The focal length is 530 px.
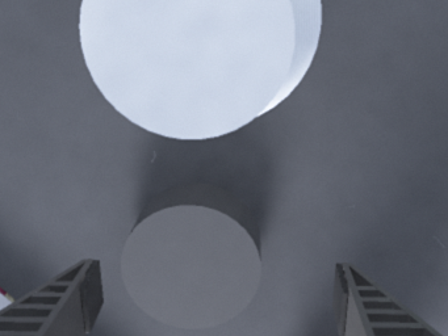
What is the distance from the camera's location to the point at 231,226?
0.200m

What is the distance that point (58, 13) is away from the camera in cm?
20.1

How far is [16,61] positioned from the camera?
0.208m

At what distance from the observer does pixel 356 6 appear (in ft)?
0.634

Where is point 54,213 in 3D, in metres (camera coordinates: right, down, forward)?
(-0.072, 0.019, 0.228)

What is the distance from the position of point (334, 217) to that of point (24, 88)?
0.136 m

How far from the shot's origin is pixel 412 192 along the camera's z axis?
0.710 feet

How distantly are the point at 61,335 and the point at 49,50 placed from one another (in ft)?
0.384

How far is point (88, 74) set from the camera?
208 millimetres

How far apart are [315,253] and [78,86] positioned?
0.121 meters

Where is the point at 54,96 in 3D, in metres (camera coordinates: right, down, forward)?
(-0.067, -0.028, 0.211)

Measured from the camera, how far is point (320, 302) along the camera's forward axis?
23.6cm

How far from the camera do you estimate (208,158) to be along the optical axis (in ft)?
0.710

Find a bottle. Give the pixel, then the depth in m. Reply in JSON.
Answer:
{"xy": [200, 18], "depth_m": 0.073}
